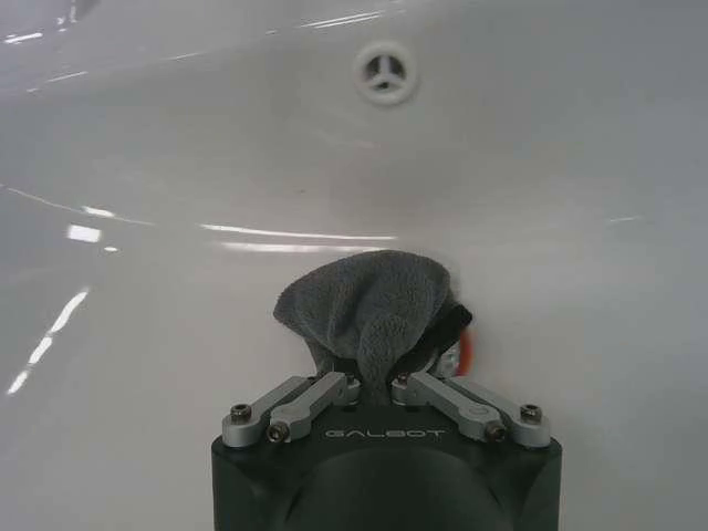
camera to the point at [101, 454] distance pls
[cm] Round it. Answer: Roughly 26 cm from the viewpoint.
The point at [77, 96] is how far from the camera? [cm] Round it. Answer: Somewhere near 25 cm.
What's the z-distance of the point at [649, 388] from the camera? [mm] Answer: I'd say 204 mm.
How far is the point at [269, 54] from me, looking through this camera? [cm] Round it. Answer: I'd say 21 cm.
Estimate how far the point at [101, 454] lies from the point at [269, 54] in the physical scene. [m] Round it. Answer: Best guess: 0.25 m.
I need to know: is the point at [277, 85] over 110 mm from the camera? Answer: yes
